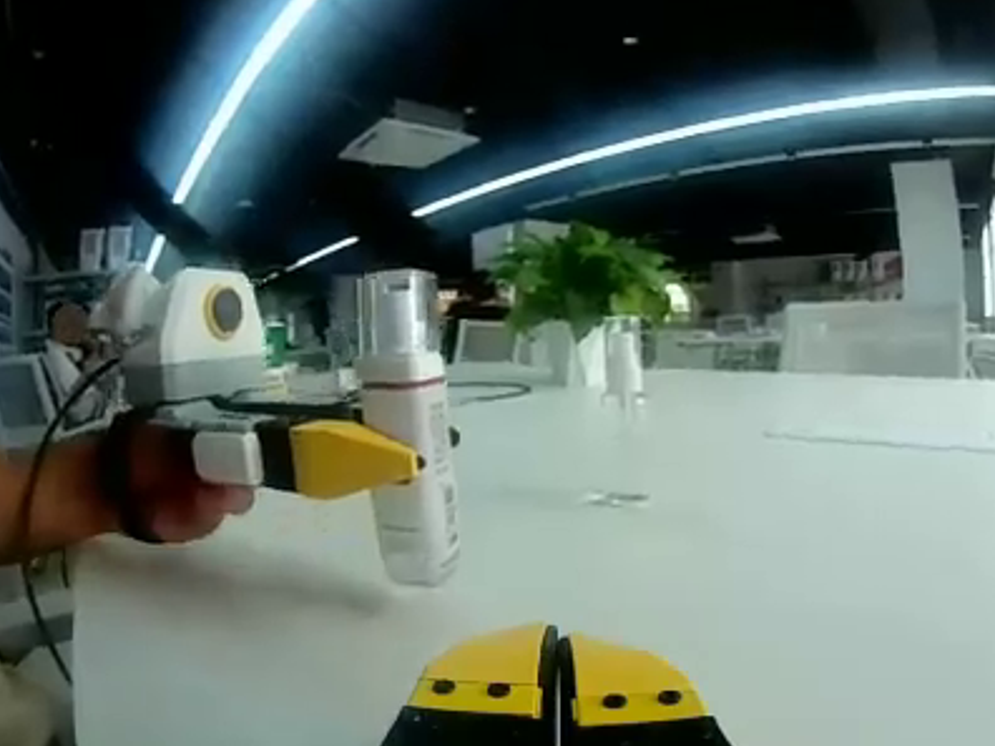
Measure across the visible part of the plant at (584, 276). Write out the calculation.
True size ≈ 19.5 cm
Edges: (573, 224), (595, 324)
Apparent size = √((595 − 573)² + (324 − 224)²) = 102 px
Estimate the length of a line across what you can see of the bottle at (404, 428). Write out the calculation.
True size ≈ 2.7 cm
Edges: (379, 431), (449, 423)
Apparent size = √((449 − 379)² + (431 − 423)²) = 70 px
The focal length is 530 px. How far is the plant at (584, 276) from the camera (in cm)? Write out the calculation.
Distance from the camera = focal length × true size / apparent size = 530 × 19.5 / 102 = 101.3 cm
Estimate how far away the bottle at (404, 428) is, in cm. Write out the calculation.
Distance from the camera = focal length × true size / apparent size = 530 × 2.7 / 70 = 20.4 cm
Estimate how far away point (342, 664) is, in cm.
16.2
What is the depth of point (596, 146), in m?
4.107
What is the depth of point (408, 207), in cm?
504.5
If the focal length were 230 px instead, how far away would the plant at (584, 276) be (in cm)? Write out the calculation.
Distance from the camera = focal length × true size / apparent size = 230 × 19.5 / 102 = 44.0 cm
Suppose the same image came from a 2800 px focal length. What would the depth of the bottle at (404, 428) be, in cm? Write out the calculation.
Distance from the camera = focal length × true size / apparent size = 2800 × 2.7 / 70 = 108.0 cm
